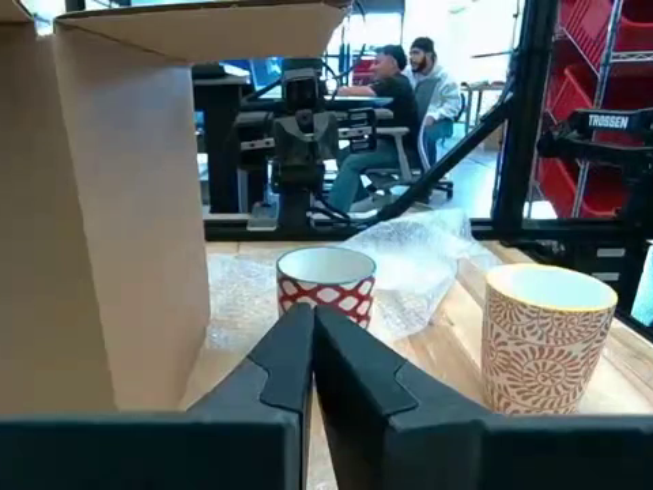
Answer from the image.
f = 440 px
Trimming one side off the image so that the yellow-rimmed pale mug is cut out, which side goes, the left or right?
Answer:
Right.
With pixel columns counted from the left edge, is the yellow-rimmed pale mug's column minus the centre column negative or positive?
Answer:
Positive.
If the camera rolled a full turn around its lens axis, which side of the image would the cardboard box at (23, 271) be on, left or right?
Answer:
Left.
